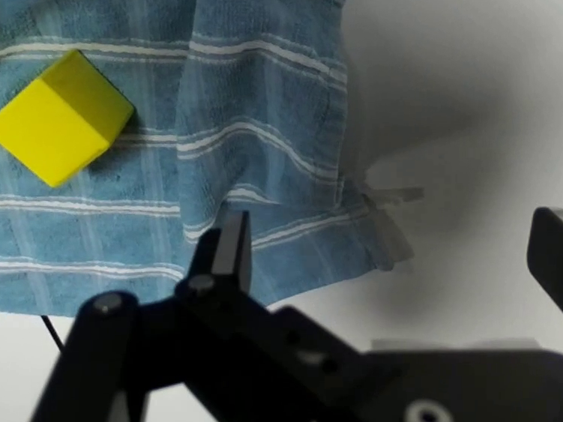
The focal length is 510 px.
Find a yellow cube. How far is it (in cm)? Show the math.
Location: (56, 127)
Edge pixels: (20, 161), (104, 78)
Size in pixels = √((104 - 20)² + (161 - 78)²) = 118 px
Physical size ≈ 6.6 cm
Depth = focal length · physical size / size in pixels = 510 · 6.6 / 118 = 28.5 cm
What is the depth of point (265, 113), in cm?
29.0
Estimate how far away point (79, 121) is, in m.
0.274
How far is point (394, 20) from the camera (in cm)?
29.1
